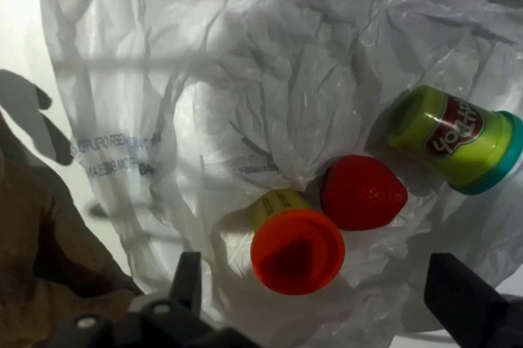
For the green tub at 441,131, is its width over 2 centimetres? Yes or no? yes
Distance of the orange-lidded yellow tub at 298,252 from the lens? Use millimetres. 229 millimetres
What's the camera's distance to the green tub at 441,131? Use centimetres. 22.3 centimetres
